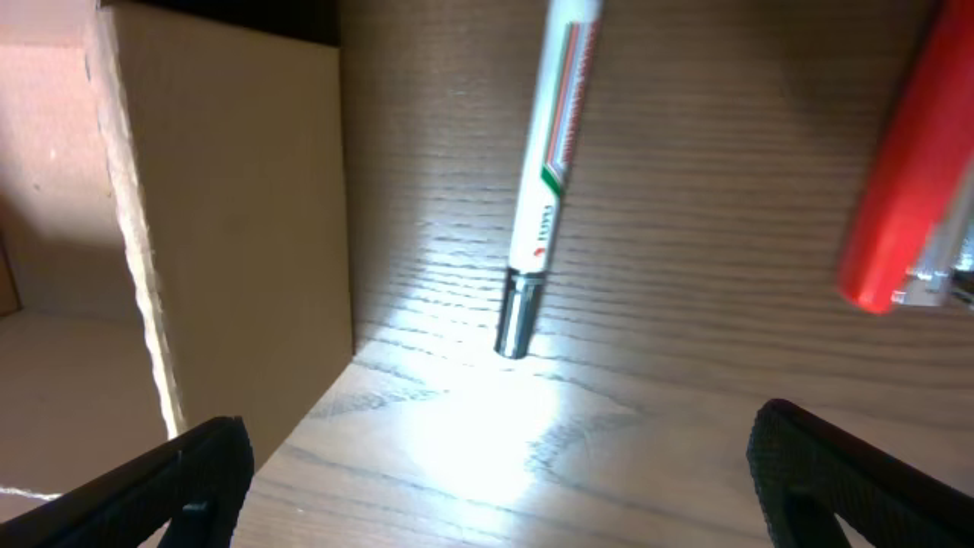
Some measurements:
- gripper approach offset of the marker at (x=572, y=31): 10.5cm
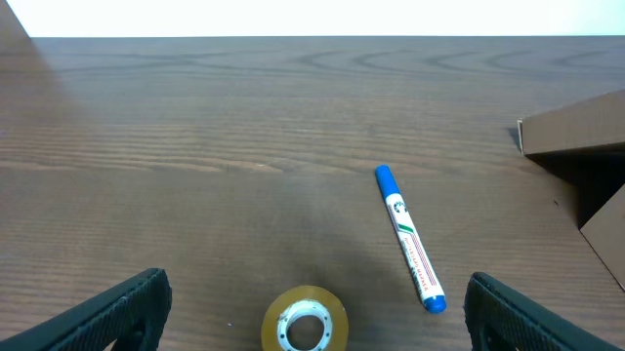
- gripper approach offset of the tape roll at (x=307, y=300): 8.6cm
